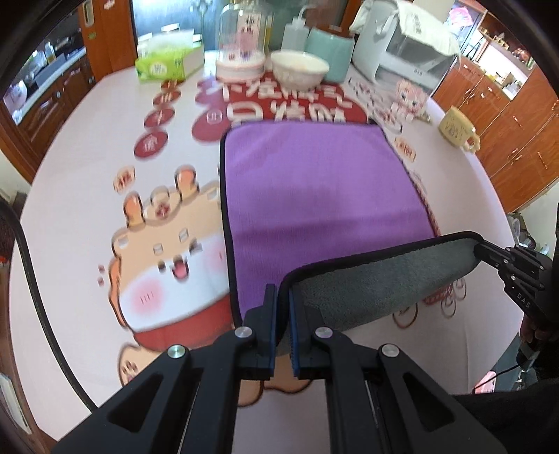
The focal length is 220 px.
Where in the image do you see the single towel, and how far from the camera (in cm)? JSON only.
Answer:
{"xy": [314, 181], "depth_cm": 25.6}

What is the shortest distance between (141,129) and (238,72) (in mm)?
210

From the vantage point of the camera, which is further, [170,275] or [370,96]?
[370,96]

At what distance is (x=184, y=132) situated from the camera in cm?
26.8

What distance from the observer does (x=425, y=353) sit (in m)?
0.194

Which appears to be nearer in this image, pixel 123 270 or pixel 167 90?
pixel 123 270

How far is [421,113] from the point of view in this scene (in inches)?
14.97

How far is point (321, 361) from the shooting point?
6.4 centimetres

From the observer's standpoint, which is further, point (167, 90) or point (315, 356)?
point (167, 90)

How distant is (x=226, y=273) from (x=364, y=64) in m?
0.618

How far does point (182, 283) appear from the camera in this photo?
193 mm

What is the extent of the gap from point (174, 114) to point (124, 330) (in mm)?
322

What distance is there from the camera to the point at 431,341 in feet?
0.661

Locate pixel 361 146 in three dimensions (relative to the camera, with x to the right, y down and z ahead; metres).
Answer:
(0.133, -0.141, 0.300)

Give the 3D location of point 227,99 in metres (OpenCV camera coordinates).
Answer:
(-0.086, -0.237, 0.311)

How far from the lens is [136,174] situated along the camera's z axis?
23.1 centimetres

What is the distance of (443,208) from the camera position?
29.2 cm

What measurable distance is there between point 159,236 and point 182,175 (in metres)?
0.084
